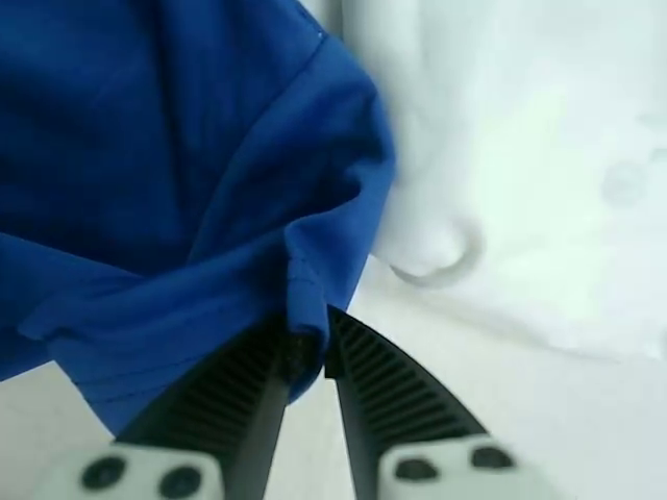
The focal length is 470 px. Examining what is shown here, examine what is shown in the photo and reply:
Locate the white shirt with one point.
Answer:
[521, 155]

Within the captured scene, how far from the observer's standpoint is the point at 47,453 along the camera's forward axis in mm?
173

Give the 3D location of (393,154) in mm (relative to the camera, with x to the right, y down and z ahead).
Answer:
(13, -24, 119)

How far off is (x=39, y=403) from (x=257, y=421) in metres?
0.119

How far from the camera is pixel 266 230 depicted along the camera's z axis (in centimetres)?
13.6

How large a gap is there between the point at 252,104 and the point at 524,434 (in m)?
0.151

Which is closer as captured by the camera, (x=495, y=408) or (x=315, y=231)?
(x=315, y=231)

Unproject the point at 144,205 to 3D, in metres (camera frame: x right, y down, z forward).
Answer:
(-0.059, -0.013, 0.140)

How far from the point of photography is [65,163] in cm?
13.5

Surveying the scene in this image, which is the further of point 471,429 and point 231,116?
point 231,116

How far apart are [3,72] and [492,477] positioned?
14.7cm

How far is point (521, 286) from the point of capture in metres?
0.128

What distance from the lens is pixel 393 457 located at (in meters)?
0.077

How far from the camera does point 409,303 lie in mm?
159

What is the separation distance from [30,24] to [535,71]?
5.09 inches

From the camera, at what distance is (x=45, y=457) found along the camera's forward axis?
174 millimetres

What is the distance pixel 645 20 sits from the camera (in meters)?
0.118

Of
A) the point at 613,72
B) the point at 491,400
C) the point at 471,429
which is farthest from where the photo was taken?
the point at 491,400
